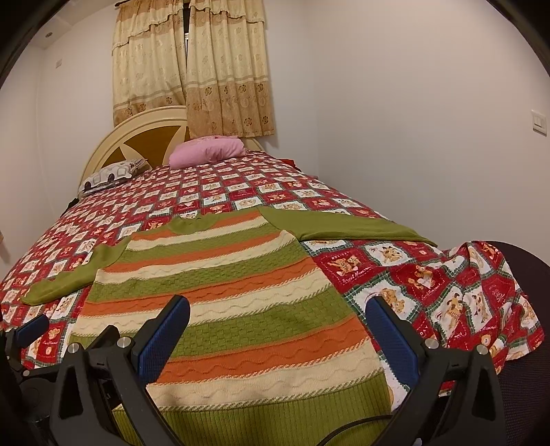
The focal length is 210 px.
**Question:** Need depth of pixel <393, 173> from the camera. (in cm) Leave out the unit.
**Answer:** 124.8

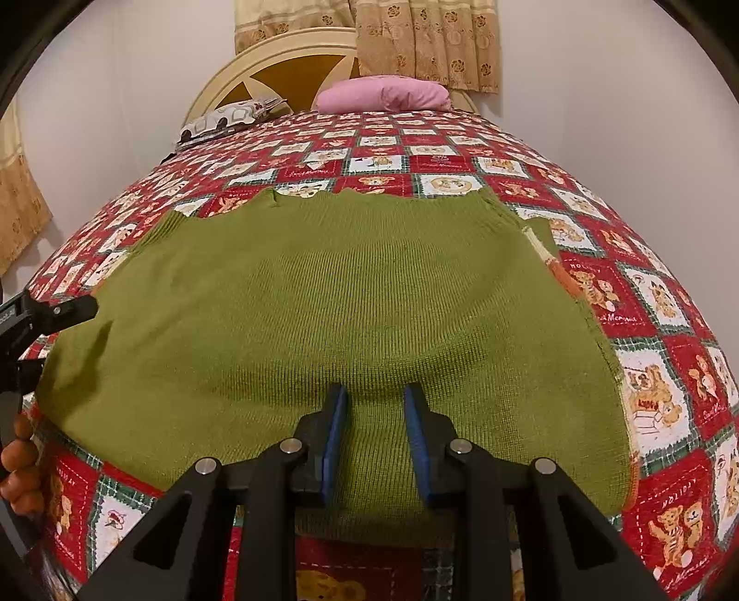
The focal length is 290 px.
**Question:** Need depth of pixel <583, 355> from the camera. (in cm) Leave out the unit.
**Answer:** 10.4

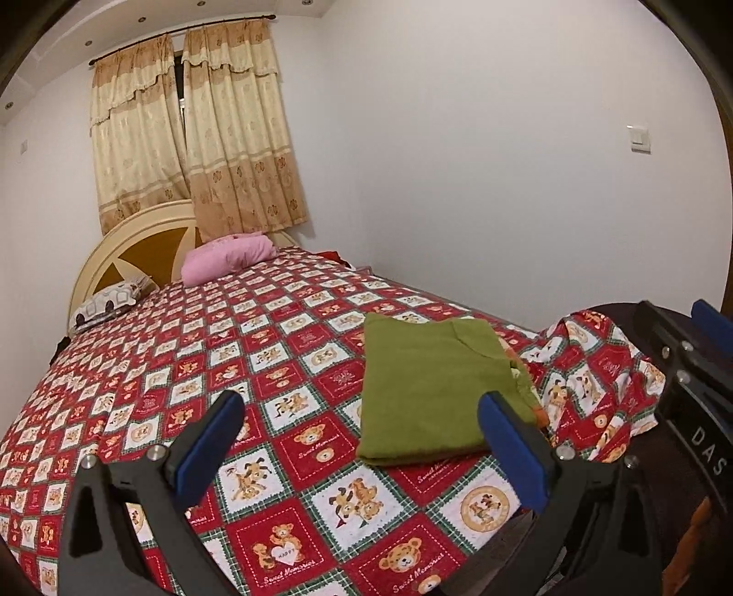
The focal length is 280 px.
**Question:** Need depth of pixel <221, 515> from the camera. (in cm) Leave out the unit.
**Answer:** 21.3

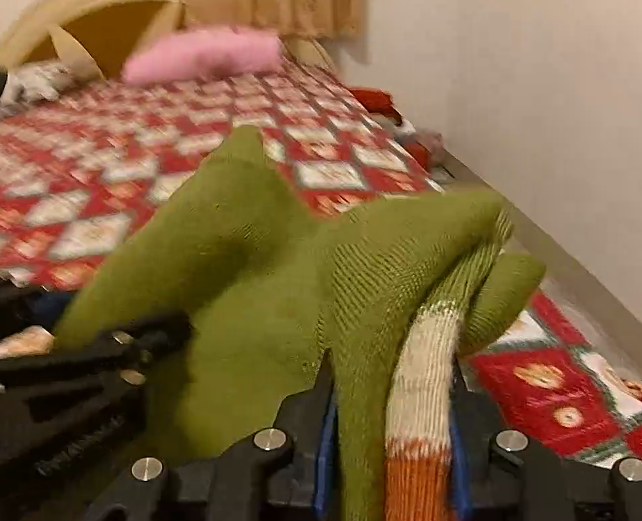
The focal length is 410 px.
**Question:** Need depth of pixel <62, 275> from the camera. (in cm) Leave out the unit.
**Answer:** 33.2

